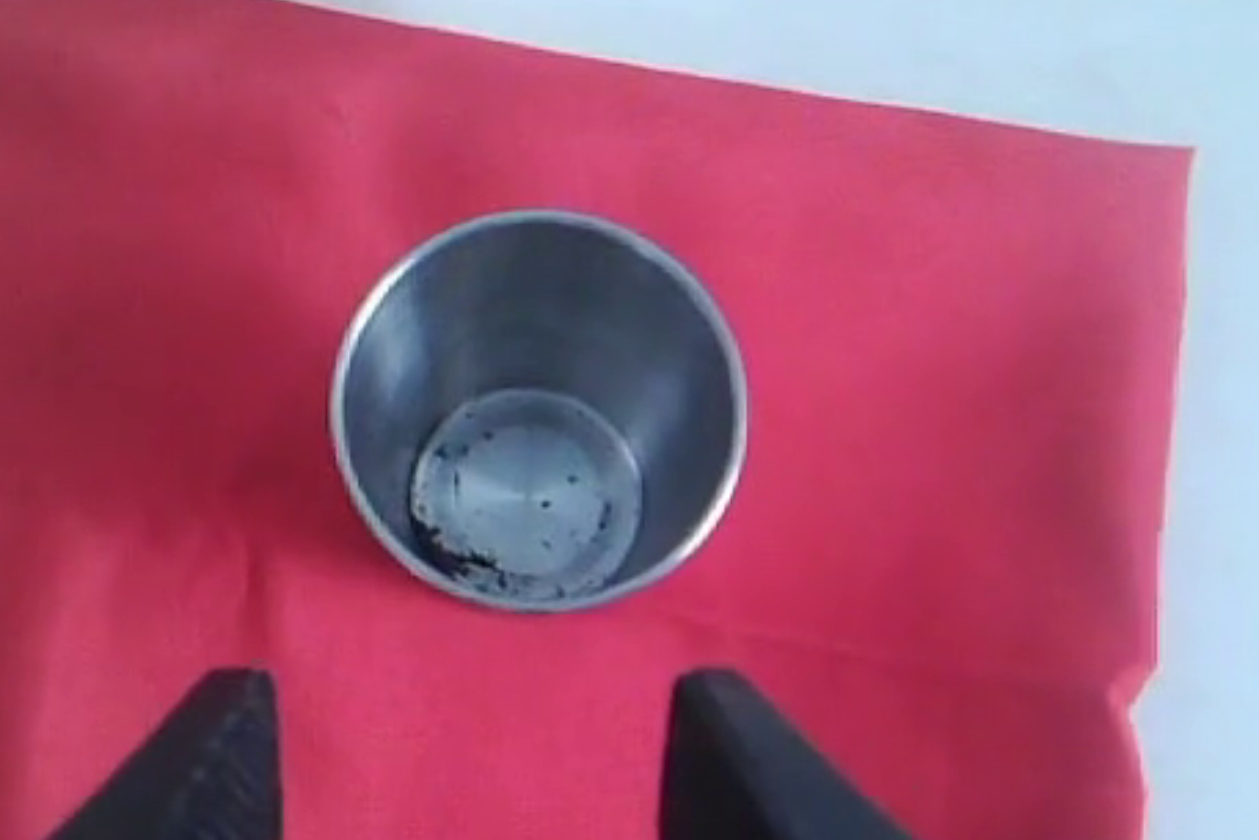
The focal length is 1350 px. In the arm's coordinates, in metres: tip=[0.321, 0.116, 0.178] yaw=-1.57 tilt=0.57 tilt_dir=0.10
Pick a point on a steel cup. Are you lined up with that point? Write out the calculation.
Steel cup: at (538, 414)
Where the gripper would land: (500, 713)
Offset right in the image ≈ 0.008 m
Offset up in the image ≈ 0.071 m
Image right, in the arm's axes = (cos(yaw), sin(yaw)) = (cos(-1.57), sin(-1.57)) = (0.001, -1.000)
Image up, in the arm's axes = (-sin(yaw), cos(yaw)) = (1.000, 0.001)
Move = offset right · image right + offset up · image up = 0.008 · (0.001, -1.000) + 0.071 · (1.000, 0.001) = (0.071, -0.008) m
New position = tip + move = (0.321, 0.116) + (0.071, -0.008) = (0.392, 0.108) m
Distance to move = √(0.071² + (-0.008)²) = 0.071 m
Lined up (within 0.02 m)? 0.071 ≥ 0.02, so no
